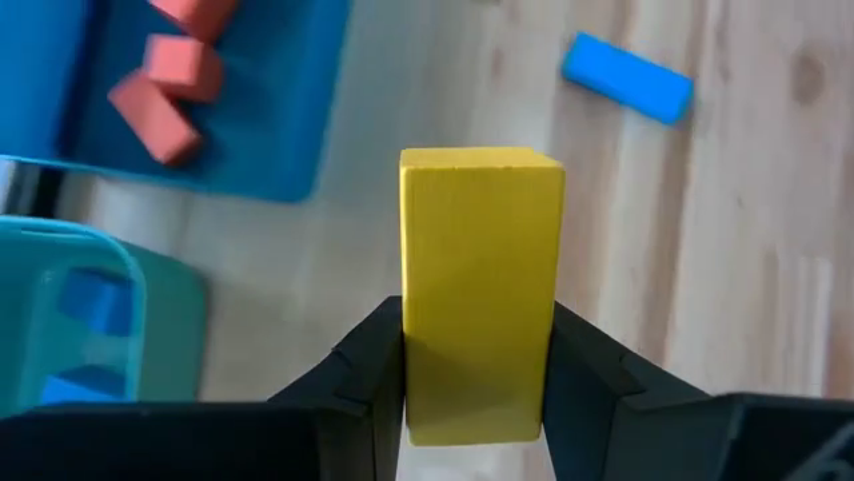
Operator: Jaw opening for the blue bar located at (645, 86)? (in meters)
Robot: 0.028 meters.
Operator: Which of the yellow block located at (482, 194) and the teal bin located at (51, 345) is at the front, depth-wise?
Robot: The yellow block.
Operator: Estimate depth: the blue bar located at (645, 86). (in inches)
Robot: 10.2 inches.
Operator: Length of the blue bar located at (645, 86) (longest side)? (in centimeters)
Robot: 7.8 centimeters.
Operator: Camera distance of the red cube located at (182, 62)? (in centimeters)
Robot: 26.1 centimeters.
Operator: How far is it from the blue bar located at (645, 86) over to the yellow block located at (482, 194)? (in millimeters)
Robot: 235 millimeters.
